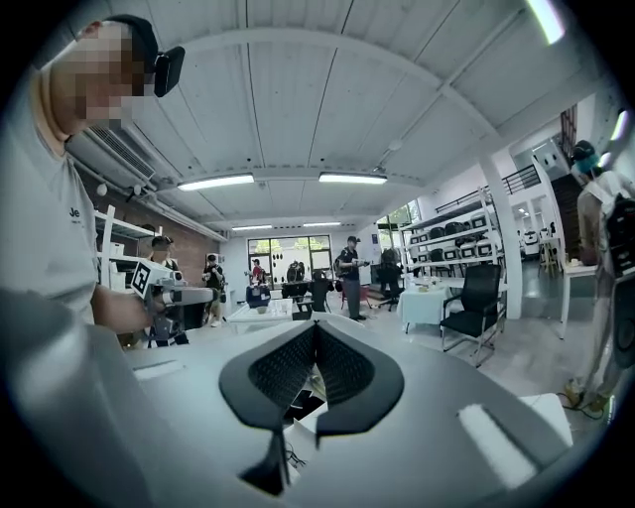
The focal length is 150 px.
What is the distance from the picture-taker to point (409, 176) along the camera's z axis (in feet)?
9.345

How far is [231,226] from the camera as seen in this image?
14.835ft

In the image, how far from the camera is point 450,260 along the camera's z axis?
7.095 feet

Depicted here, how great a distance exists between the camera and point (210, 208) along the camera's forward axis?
3.398 meters

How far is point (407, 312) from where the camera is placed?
1926 mm

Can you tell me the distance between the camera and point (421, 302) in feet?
5.979

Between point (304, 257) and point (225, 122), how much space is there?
3.981 m

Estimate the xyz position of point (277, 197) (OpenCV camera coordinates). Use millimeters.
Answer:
(-996, -1194, 3417)

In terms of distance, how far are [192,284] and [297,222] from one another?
3633 millimetres

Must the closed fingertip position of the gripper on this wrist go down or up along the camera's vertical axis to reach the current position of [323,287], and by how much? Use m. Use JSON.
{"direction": "down", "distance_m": 0.550}

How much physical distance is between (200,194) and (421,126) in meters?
4.209

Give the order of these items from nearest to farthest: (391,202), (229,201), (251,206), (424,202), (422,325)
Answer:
(422,325)
(229,201)
(251,206)
(391,202)
(424,202)

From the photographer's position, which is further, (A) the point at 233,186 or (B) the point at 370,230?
(B) the point at 370,230

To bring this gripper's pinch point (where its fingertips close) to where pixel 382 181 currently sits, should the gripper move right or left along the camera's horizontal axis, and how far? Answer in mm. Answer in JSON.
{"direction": "right", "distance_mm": 1120}

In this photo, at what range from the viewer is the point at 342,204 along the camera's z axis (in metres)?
4.218

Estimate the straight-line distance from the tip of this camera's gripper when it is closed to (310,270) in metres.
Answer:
4.735

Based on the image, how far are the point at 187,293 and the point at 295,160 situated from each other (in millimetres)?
2543

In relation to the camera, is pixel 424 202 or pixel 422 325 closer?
pixel 422 325

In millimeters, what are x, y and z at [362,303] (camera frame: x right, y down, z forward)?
(1232, 1563, 3995)

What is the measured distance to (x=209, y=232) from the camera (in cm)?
403.8

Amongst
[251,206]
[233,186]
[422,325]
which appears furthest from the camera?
[251,206]

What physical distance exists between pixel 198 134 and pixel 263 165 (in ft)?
3.587

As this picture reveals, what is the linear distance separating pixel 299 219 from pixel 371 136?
126.61 inches

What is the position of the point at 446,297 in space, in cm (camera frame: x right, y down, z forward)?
(182.2, 70.4, 169.4)

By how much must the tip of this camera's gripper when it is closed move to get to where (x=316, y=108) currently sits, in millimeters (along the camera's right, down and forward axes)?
(-27, -1644, 1239)

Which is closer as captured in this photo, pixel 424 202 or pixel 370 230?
pixel 370 230

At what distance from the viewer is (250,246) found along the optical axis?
15.346 ft
